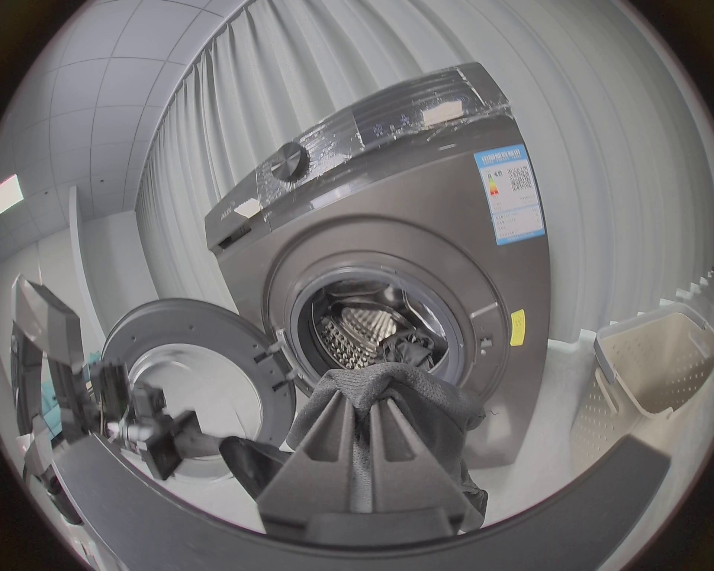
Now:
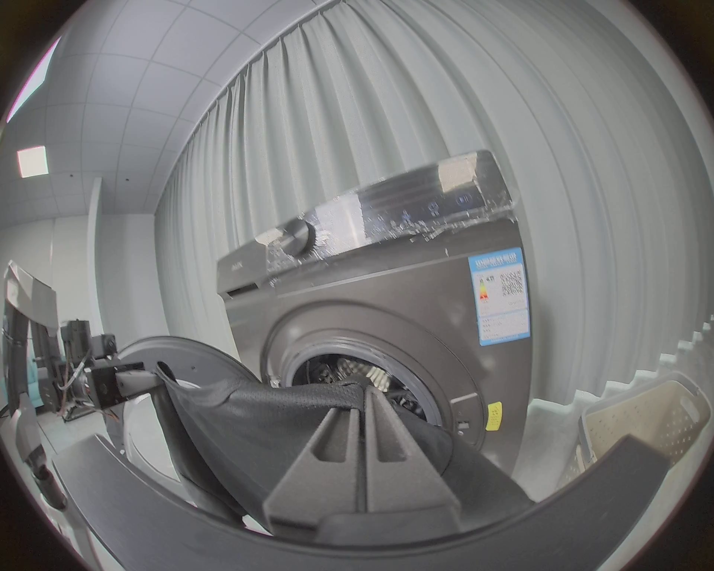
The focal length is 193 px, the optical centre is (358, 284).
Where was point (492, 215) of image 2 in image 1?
[491, 111]
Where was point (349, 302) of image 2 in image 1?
[352, 218]
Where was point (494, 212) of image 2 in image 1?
[493, 109]
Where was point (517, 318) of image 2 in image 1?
[530, 214]
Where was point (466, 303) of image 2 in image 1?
[477, 201]
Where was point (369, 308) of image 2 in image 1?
[375, 220]
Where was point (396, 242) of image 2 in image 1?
[396, 146]
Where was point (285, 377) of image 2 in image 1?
[290, 322]
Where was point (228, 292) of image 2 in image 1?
[219, 244]
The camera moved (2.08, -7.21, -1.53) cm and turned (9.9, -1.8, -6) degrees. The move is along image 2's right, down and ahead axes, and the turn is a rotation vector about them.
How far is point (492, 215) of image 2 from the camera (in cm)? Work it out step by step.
Match in image 1: (491, 111)
Lens distortion: too large to triangulate
Depth ≈ 18.5 cm
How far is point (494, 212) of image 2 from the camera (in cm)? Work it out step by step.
Match in image 1: (493, 109)
Lens distortion: too large to triangulate
Depth ≈ 18.3 cm
